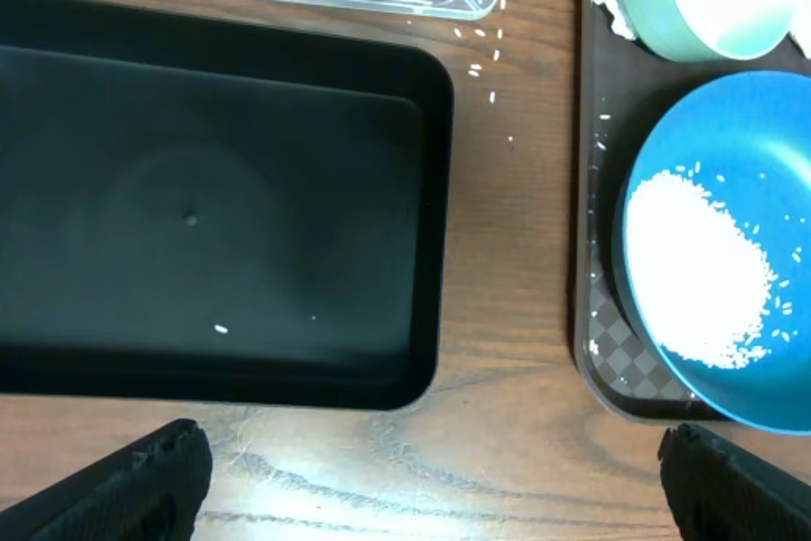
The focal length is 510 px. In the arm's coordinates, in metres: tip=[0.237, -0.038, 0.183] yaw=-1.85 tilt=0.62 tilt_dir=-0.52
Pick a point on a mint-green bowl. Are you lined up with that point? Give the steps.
Mint-green bowl: pixel (704, 11)
Going straight down, the gripper lands at: (373, 382)
Gap right in the picture ≈ 0.210 m
Gap up in the picture ≈ 0.240 m
Picture right, in the arm's axes = (cos(yaw), sin(yaw)) = (cos(-1.85), sin(-1.85)) = (-0.276, -0.961)
Picture up, in the arm's axes = (-sin(yaw), cos(yaw)) = (0.961, -0.276)
Move = gap right × picture right + gap up × picture up = 0.210 × (-0.276, -0.961) + 0.240 × (0.961, -0.276) = (0.173, -0.268) m
Goal = tip + move = (0.237, -0.038) + (0.173, -0.268) = (0.410, -0.306) m
Distance to move = √(0.173² + (-0.268)²) = 0.319 m
Lined up (within 0.02 m)? 0.319 ≥ 0.02, so no
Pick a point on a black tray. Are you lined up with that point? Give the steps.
Black tray: pixel (187, 225)
Going straight down, the gripper lands at: (373, 382)
Gap right in the picture ≈ -0.101 m
Gap up in the picture ≈ 0.081 m
Picture right, in the arm's axes = (cos(yaw), sin(yaw)) = (cos(-1.85), sin(-1.85)) = (-0.276, -0.961)
Picture up, in the arm's axes = (-sin(yaw), cos(yaw)) = (0.961, -0.276)
Move = gap right × picture right + gap up × picture up = -0.101 × (-0.276, -0.961) + 0.081 × (0.961, -0.276) = (0.106, 0.075) m
Goal = tip + move = (0.237, -0.038) + (0.106, 0.075) = (0.343, 0.037) m
Distance to move = √(0.106² + 0.075²) = 0.130 m
Lined up (within 0.02 m)? 0.130 ≥ 0.02, so no
